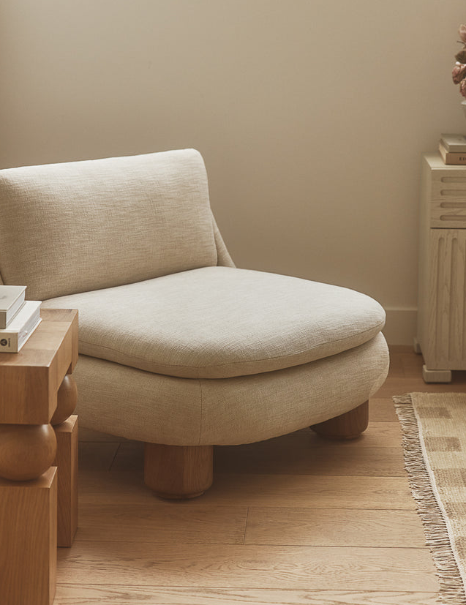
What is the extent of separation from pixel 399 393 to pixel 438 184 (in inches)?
25.2

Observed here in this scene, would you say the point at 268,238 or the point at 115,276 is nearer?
the point at 115,276

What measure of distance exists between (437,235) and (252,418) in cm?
106

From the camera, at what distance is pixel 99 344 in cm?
213

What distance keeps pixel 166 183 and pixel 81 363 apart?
27.1 inches

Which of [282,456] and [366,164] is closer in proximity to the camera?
[282,456]

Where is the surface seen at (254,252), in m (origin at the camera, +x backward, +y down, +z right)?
(-3.30, -0.18, 0.08)

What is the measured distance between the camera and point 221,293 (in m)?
2.36

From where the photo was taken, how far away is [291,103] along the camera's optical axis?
10.4ft

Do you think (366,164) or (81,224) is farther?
(366,164)

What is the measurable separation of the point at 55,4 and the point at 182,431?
5.72 feet

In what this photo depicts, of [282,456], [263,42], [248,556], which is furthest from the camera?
[263,42]

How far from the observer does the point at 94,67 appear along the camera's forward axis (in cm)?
315

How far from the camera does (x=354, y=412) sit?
2442 millimetres

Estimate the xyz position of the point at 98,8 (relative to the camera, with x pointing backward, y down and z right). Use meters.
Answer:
(-3.10, -0.99, -0.45)

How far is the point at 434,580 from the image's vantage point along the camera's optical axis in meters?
1.80

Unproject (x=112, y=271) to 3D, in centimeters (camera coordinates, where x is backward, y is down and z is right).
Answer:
(-246, -8, -32)

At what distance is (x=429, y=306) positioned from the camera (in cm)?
287

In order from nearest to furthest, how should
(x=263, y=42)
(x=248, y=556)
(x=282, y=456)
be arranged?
1. (x=248, y=556)
2. (x=282, y=456)
3. (x=263, y=42)

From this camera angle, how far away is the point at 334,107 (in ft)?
10.3

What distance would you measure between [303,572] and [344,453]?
60 cm

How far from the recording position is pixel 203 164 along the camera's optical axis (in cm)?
276

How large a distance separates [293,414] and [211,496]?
27cm
